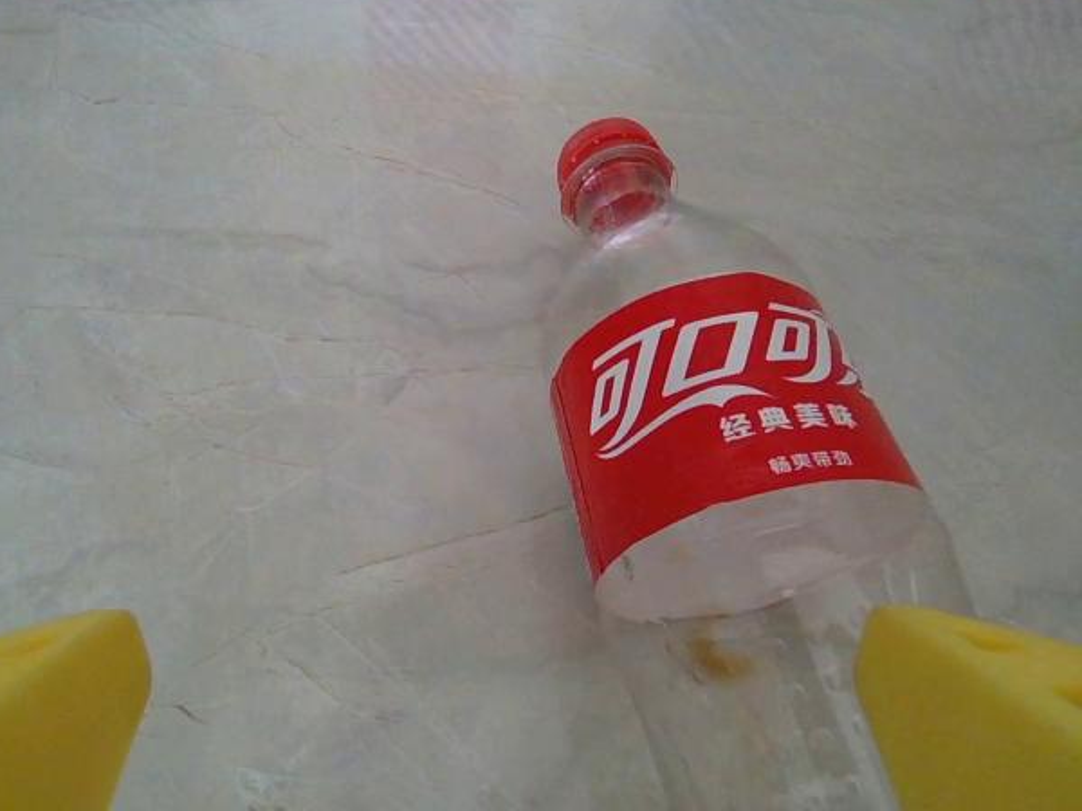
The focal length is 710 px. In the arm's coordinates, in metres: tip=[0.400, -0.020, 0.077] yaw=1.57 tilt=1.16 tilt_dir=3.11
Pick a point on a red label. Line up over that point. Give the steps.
Red label: at (715, 391)
Going straight down, the gripper lands at: (478, 752)
Gap right in the picture ≈ 0.037 m
Gap up in the picture ≈ 0.043 m
Picture right, in the arm's axes = (cos(yaw), sin(yaw)) = (cos(1.57), sin(1.57)) = (0.001, 1.000)
Picture up, in the arm's axes = (-sin(yaw), cos(yaw)) = (-1.000, 0.001)
Move = gap right × picture right + gap up × picture up = 0.037 × (0.001, 1.000) + 0.043 × (-1.000, 0.001) = (-0.043, 0.037) m
New position = tip + move = (0.400, -0.020) + (-0.043, 0.037) = (0.357, 0.017) m
Distance to move = √((-0.043)² + 0.037²) = 0.057 m
Already lined up (within 0.02 m)? 0.057 ≥ 0.02, so no
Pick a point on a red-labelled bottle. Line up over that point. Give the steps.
Red-labelled bottle: at (754, 509)
Going straight down, the gripper lands at: (478, 752)
Gap right in the picture ≈ 0.040 m
Gap up in the picture ≈ 0.023 m
Picture right, in the arm's axes = (cos(yaw), sin(yaw)) = (cos(1.57), sin(1.57)) = (0.001, 1.000)
Picture up, in the arm's axes = (-sin(yaw), cos(yaw)) = (-1.000, 0.001)
Move = gap right × picture right + gap up × picture up = 0.040 × (0.001, 1.000) + 0.023 × (-1.000, 0.001) = (-0.023, 0.040) m
New position = tip + move = (0.400, -0.020) + (-0.023, 0.040) = (0.377, 0.020) m
Distance to move = √((-0.023)² + 0.040²) = 0.046 m
Already lined up (within 0.02 m)? 0.046 ≥ 0.02, so no
